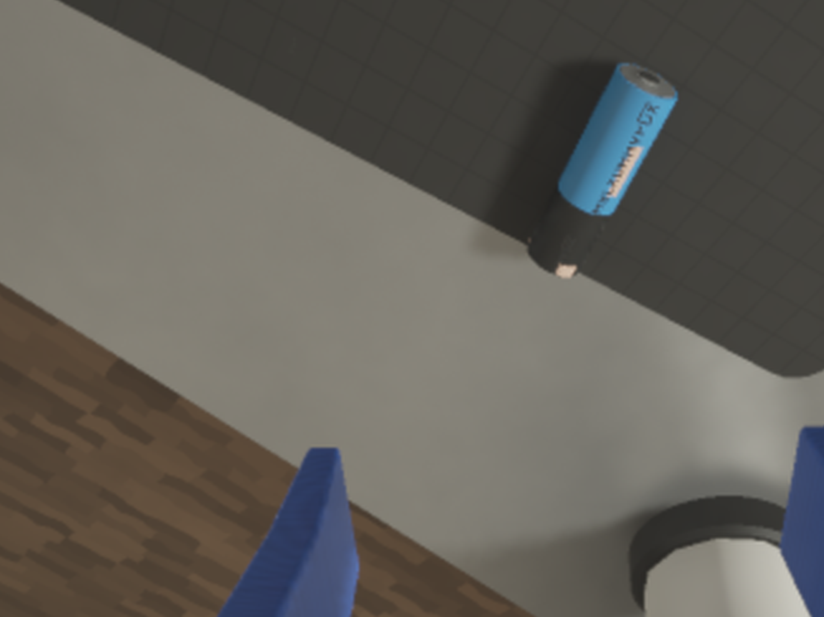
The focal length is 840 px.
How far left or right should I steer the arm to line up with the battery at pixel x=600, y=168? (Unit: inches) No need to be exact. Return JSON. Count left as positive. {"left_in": -1}
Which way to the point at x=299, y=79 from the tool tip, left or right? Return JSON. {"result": "left"}
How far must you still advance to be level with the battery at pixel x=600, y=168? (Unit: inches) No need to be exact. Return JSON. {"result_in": 7}
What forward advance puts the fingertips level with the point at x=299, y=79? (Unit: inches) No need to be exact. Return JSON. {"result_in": 8}
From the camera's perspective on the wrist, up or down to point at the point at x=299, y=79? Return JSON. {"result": "up"}
